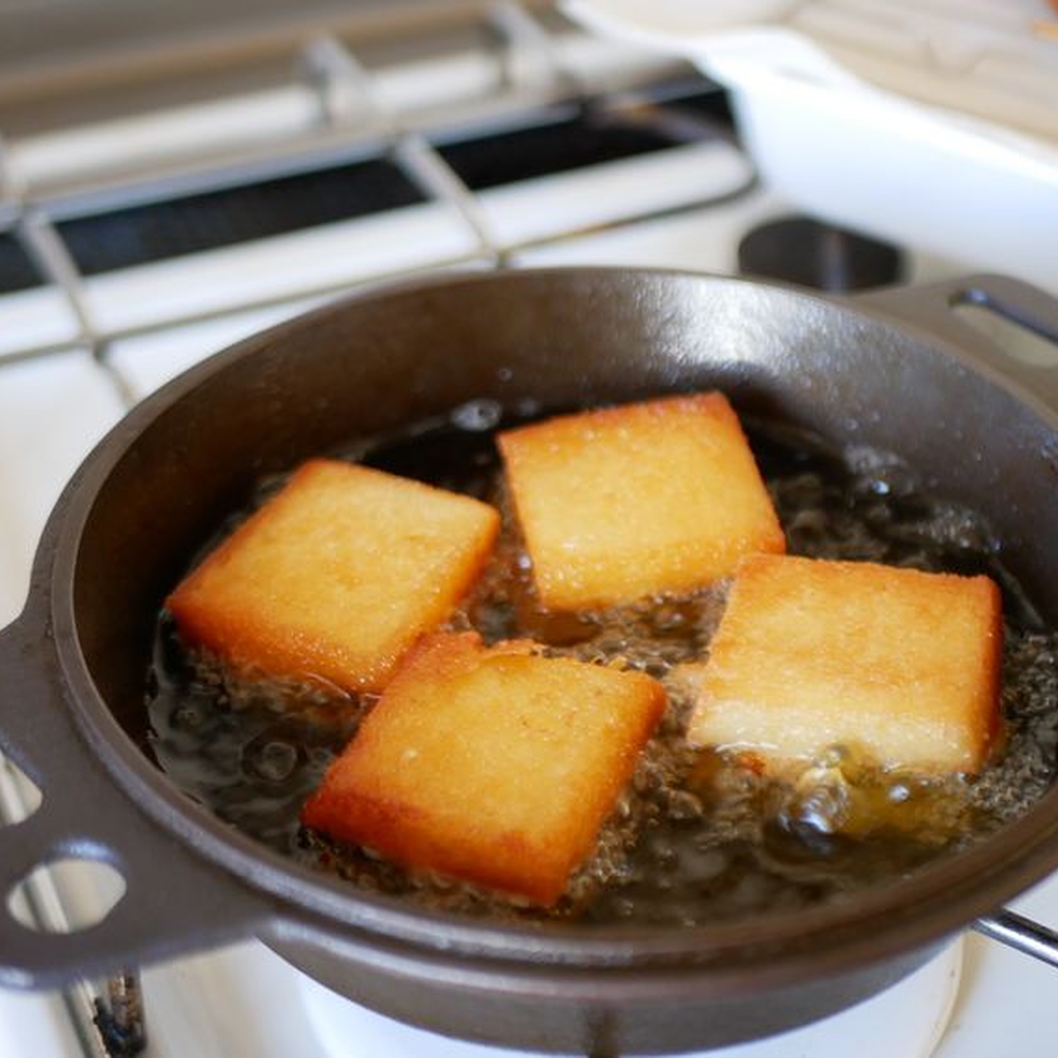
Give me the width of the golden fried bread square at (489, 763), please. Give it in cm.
Approx. 6.1 cm
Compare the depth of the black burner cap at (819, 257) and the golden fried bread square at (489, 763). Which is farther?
The black burner cap
